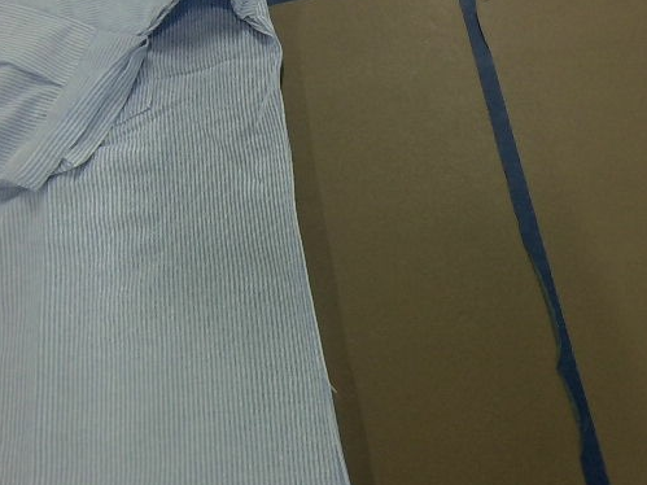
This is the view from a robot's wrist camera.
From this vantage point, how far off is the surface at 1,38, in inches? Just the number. 16.0
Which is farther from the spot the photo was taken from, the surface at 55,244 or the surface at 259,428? surface at 55,244
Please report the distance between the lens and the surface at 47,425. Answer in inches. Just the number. 12.4
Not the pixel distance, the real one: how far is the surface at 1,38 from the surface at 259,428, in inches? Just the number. 12.3
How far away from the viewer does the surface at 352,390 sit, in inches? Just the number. 11.6
